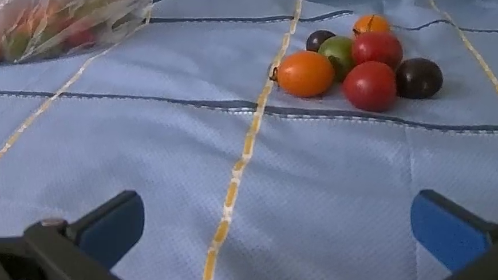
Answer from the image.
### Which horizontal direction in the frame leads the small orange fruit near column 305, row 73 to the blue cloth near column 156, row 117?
left

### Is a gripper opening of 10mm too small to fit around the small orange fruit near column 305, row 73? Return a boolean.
true

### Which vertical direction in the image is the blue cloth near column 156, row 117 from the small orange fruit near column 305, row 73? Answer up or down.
down

